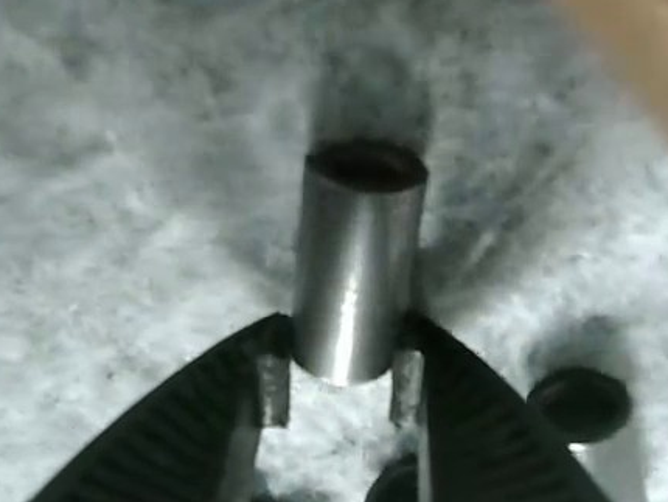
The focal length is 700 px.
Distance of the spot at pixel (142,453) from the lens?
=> 9.2 centimetres
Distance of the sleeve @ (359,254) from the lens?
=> 9.9 centimetres
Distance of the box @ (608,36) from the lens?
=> 4.9 centimetres
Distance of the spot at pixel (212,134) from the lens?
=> 10.9 centimetres
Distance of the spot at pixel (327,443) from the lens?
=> 14.1 centimetres
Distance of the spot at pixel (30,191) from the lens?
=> 11.8 centimetres
